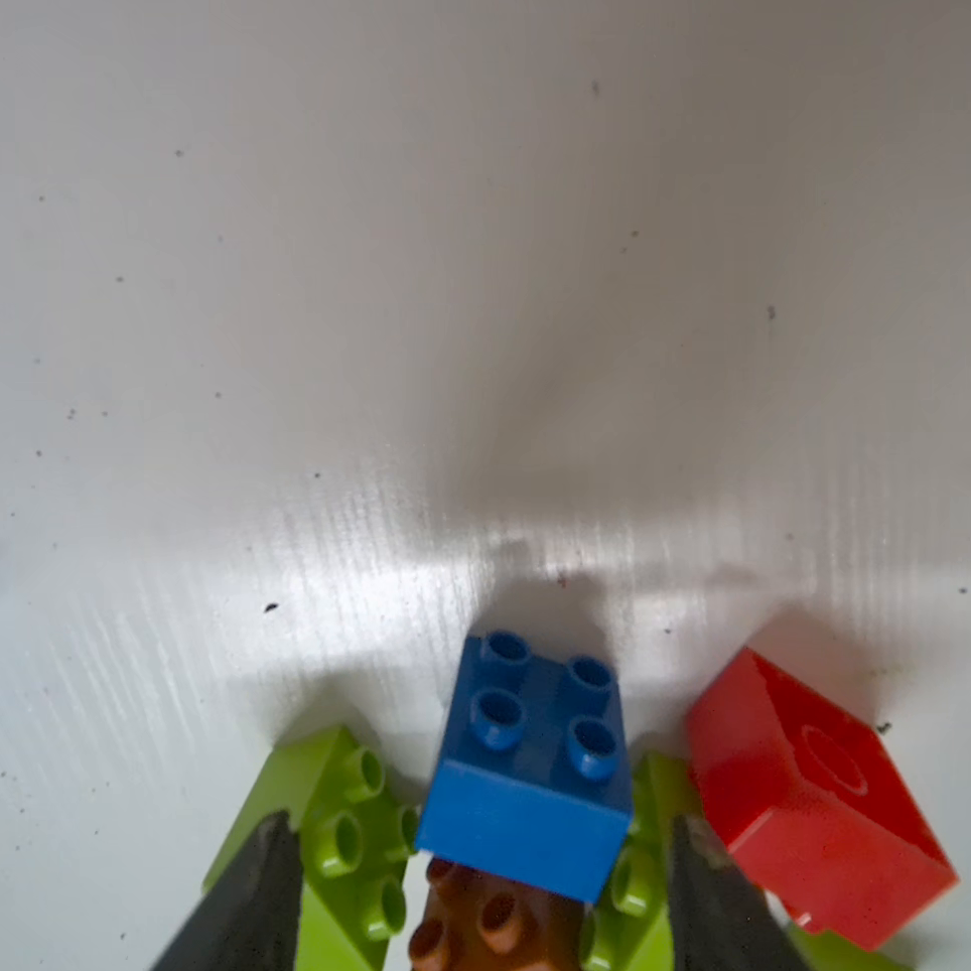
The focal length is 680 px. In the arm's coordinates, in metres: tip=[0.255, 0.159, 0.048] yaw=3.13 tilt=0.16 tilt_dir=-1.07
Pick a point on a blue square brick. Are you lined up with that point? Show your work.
Blue square brick: at (530, 801)
Where the gripper would land: (488, 794)
Error right in the image: about 0.007 m
Error up in the image: about -0.001 m
Image right, in the arm's axes = (cos(yaw), sin(yaw)) = (cos(3.13), sin(3.13)) = (-1.000, 0.012)
Image up, in the arm's axes = (-sin(yaw), cos(yaw)) = (-0.012, -1.000)
Move = error right * image right + error up * image up = 0.007 * (-1.000, 0.012) + (-0.001) * (-0.012, -1.000) = (-0.007, 0.001) m
Goal = tip + move = (0.255, 0.159) + (-0.007, 0.001) = (0.248, 0.160) m
Length of the move = sqrt((-0.007)^2 + 0.001^2) = 0.007 m
Lined up (within 0.02 m)? 0.007 < 0.02, so yes
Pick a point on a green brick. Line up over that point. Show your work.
Green brick: at (623, 935)
Where the gripper would land: (488, 794)
Error right in the image: about 0.024 m
Error up in the image: about -0.033 m
Image right, in the arm's axes = (cos(yaw), sin(yaw)) = (cos(3.13), sin(3.13)) = (-1.000, 0.012)
Image up, in the arm's axes = (-sin(yaw), cos(yaw)) = (-0.012, -1.000)
Move = error right * image right + error up * image up = 0.024 * (-1.000, 0.012) + (-0.033) * (-0.012, -1.000) = (-0.024, 0.033) m
Goal = tip + move = (0.255, 0.159) + (-0.024, 0.033) = (0.231, 0.192) m
Length of the move = sqrt((-0.024)^2 + 0.033^2) = 0.041 m
Lined up before moving (within 0.02 m)? 0.041 >= 0.02, so no
